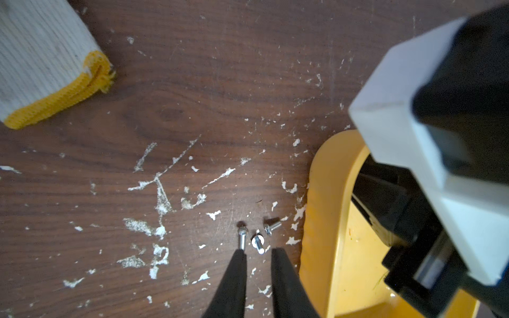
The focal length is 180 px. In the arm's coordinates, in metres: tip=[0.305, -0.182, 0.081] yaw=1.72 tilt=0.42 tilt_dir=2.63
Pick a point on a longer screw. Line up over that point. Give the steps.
Longer screw: at (242, 230)
Spot straight below the gripper: (235, 205)
Gap right in the picture ~ 0.006 m
Gap up in the picture ~ -0.021 m
Picture right, in the arm's axes = (cos(yaw), sin(yaw)) = (cos(1.72), sin(1.72)) = (-0.149, 0.989)
Picture up, in the arm's axes = (-sin(yaw), cos(yaw)) = (-0.989, -0.149)
Move = gap right * picture right + gap up * picture up = 0.006 * (-0.149, 0.989) + (-0.021) * (-0.989, -0.149) = (0.020, 0.009) m
Target = tip + move = (0.305, -0.182) + (0.020, 0.009) = (0.325, -0.173) m
Length of the move = sqrt(0.020**2 + 0.009**2) = 0.022 m
Lined up before moving (within 0.02 m)? 0.022 >= 0.02, so no
